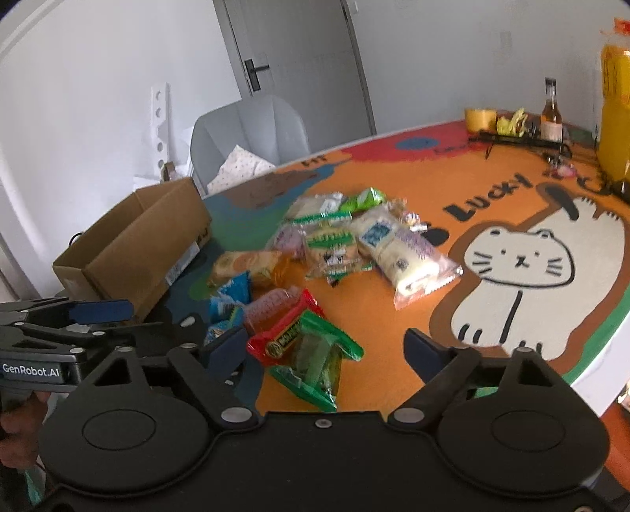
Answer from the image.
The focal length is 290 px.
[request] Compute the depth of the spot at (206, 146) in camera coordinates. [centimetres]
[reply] 106.0
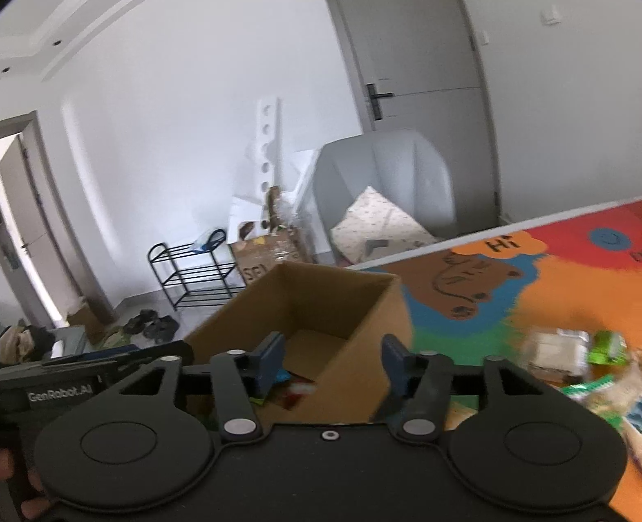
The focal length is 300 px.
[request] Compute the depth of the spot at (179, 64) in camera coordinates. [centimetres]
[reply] 155.7
